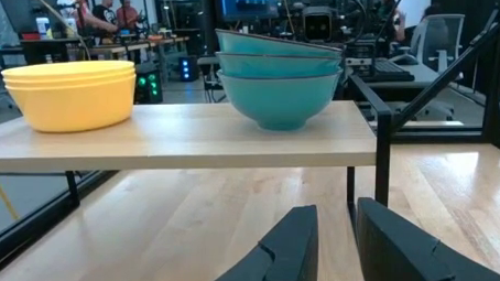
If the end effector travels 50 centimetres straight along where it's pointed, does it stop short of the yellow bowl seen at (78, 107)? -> Nope.
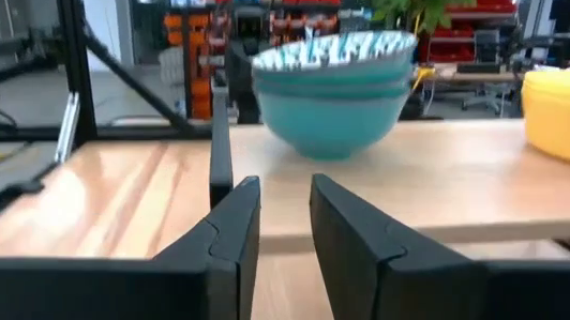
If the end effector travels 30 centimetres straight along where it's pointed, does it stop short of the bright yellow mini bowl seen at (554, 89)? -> Nope.
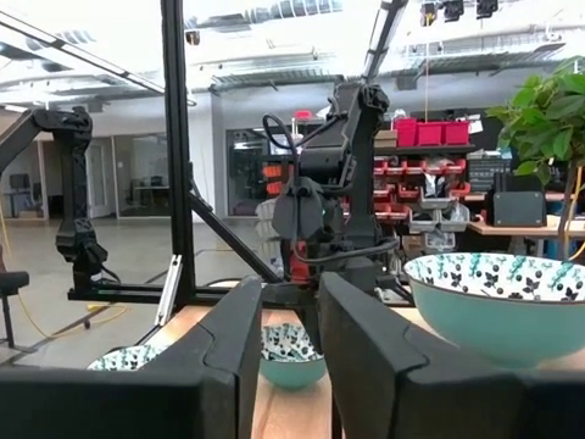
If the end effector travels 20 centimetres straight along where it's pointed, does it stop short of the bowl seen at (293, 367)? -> Yep.
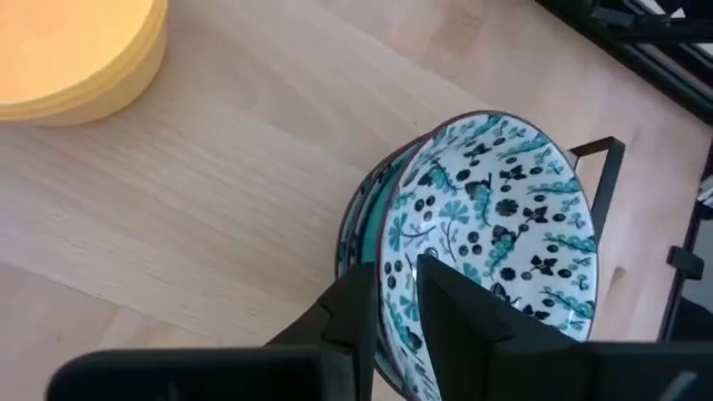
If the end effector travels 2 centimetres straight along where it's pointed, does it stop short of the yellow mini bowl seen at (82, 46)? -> Yep.
